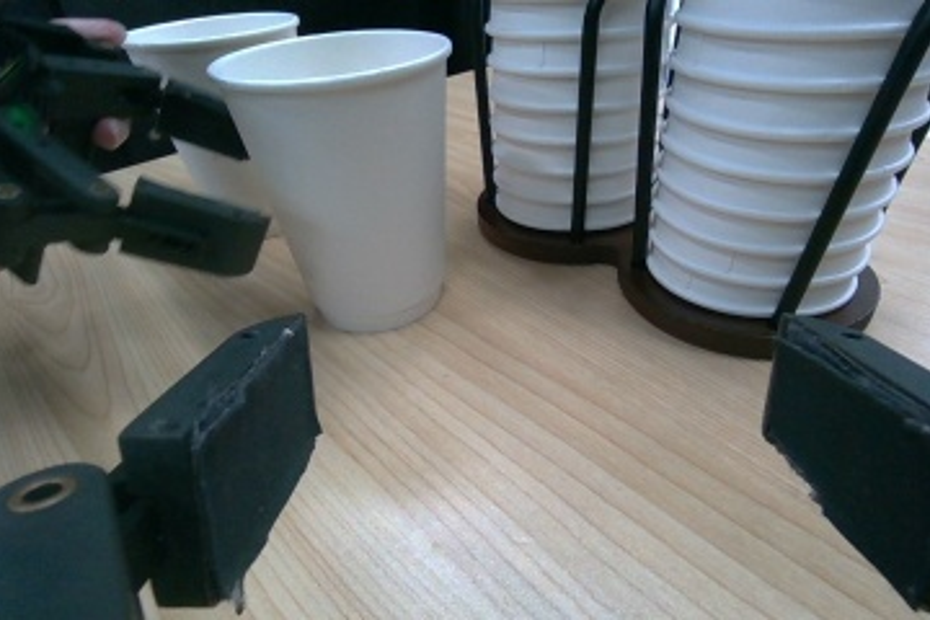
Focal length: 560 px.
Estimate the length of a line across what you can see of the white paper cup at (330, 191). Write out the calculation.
Physical size ≈ 12.8 cm
Edges: (330, 34), (330, 324)
Size in the image = 324 - 34 = 290 px
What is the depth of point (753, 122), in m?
0.180
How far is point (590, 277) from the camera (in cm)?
27.2
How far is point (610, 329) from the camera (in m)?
0.239
